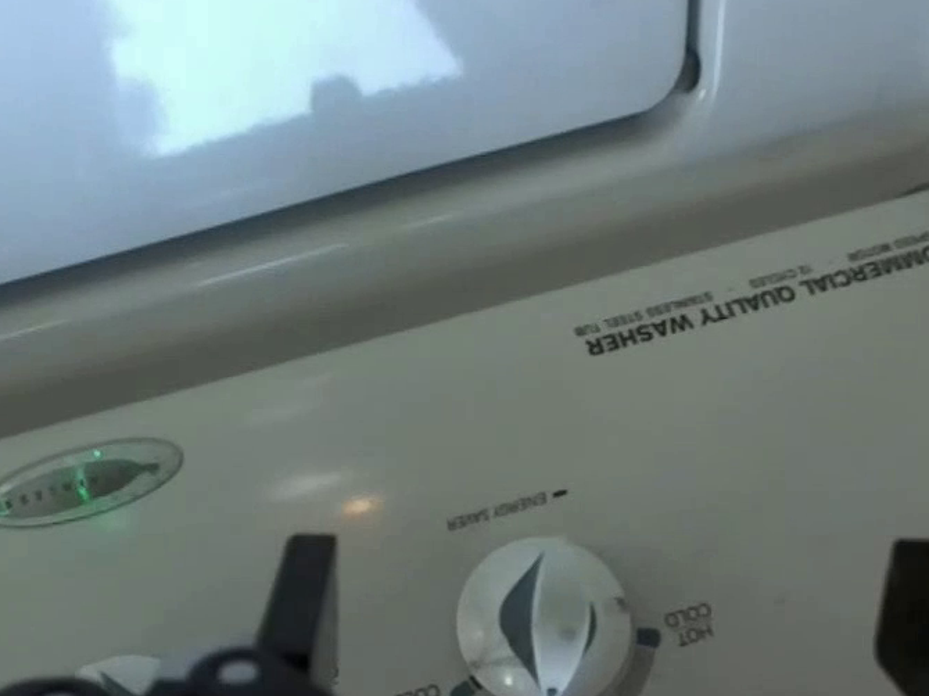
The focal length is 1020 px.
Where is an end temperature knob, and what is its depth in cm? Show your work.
Pixel: (547, 624)
Edge pixels: (458, 647), (627, 604)
Apparent size = √((627 - 458)² + (647 - 604)²) = 174 px
Physical size ≈ 3.9 cm
Depth = focal length · physical size / apparent size = 1020 · 3.9 / 174 = 22.9 cm
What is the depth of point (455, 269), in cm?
28.0
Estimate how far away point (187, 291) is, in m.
0.27
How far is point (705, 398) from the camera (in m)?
0.25
